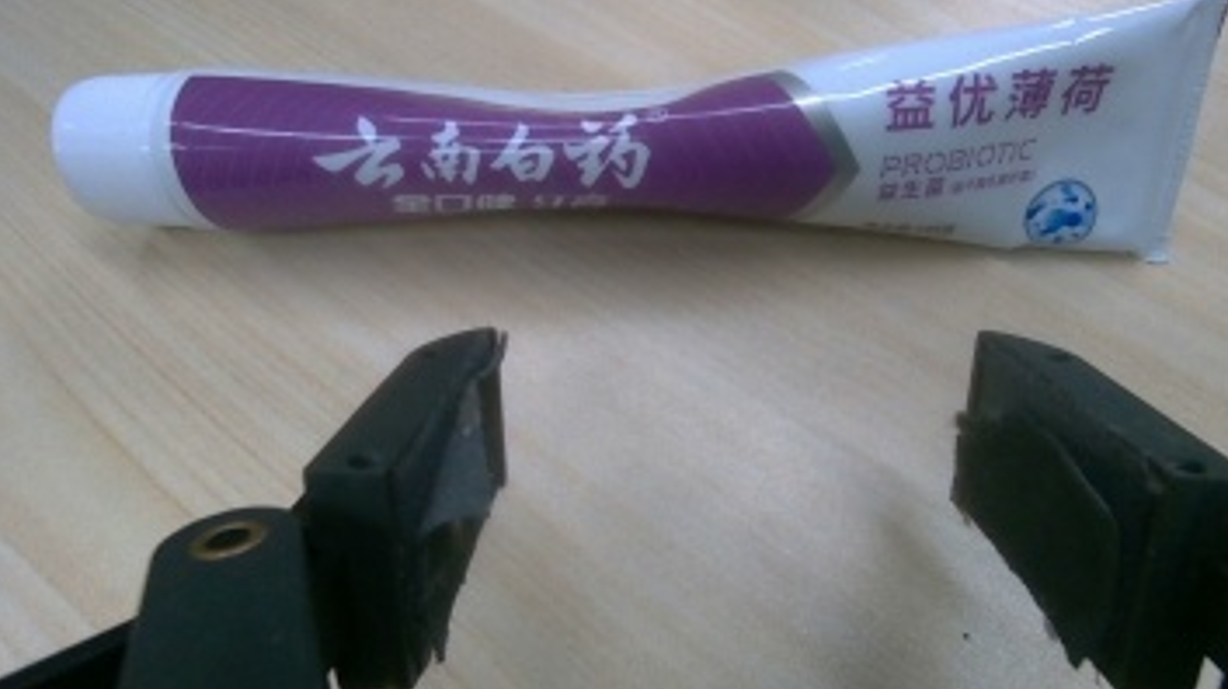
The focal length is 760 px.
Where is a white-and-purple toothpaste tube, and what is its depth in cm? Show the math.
Location: (993, 137)
Endpoints: (93, 210), (1196, 121)
Size in the image = sqrt((1196 - 93)**2 + (210 - 121)**2) = 1107 px
Real size ~ 19.2 cm
Depth = focal length * real size / size in the image = 760 * 19.2 / 1107 = 13.2 cm
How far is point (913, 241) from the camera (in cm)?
14.4
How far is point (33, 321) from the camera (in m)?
0.141
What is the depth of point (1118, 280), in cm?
13.9
